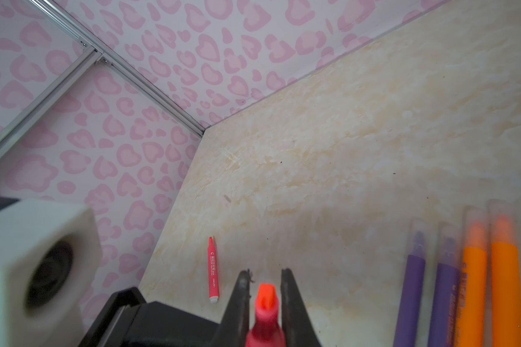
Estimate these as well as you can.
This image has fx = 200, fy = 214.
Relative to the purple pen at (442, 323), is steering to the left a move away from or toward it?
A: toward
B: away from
B
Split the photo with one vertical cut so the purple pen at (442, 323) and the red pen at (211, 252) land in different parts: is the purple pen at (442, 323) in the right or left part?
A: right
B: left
A
